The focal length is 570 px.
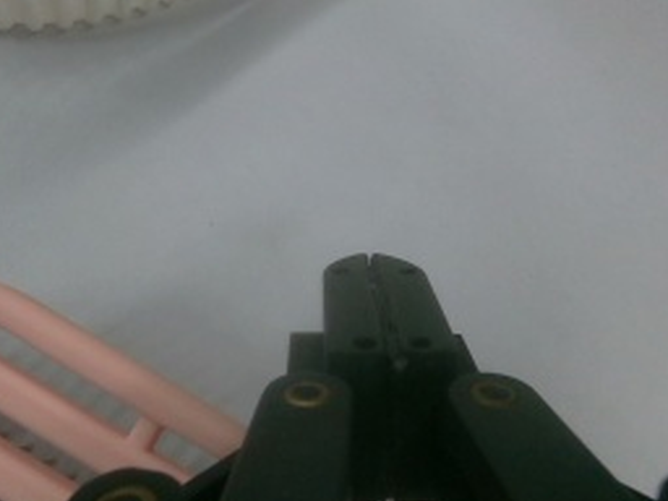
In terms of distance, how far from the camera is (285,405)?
6.6cm

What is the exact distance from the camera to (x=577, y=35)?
8.11 inches

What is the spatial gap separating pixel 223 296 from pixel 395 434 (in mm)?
69

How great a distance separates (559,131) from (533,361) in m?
0.079

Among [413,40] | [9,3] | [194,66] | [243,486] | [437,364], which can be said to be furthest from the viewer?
[413,40]

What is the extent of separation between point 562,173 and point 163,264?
122mm

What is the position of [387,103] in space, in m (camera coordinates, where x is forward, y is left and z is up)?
(0.170, -0.016, 0.044)

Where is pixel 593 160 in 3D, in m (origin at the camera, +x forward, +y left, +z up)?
(0.183, -0.082, 0.028)

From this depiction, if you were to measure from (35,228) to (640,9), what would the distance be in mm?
226

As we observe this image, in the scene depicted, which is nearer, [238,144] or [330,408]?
[330,408]

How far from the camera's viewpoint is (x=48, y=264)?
0.409 feet

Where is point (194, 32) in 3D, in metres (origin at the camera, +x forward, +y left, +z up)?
(0.162, 0.040, 0.062)

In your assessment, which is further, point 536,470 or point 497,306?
point 497,306

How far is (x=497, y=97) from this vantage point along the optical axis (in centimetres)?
18.3

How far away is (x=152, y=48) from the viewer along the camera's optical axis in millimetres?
156

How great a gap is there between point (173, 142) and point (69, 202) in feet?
0.099

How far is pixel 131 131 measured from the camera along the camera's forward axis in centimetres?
14.4

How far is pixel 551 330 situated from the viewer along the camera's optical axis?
6.03 inches

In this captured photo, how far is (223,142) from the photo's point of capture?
0.150m

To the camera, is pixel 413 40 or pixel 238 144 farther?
pixel 413 40

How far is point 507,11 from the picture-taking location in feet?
0.661

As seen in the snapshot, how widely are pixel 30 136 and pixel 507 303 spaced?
129 mm

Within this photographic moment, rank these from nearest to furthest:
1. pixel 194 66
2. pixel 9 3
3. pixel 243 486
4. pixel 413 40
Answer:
pixel 243 486, pixel 9 3, pixel 194 66, pixel 413 40
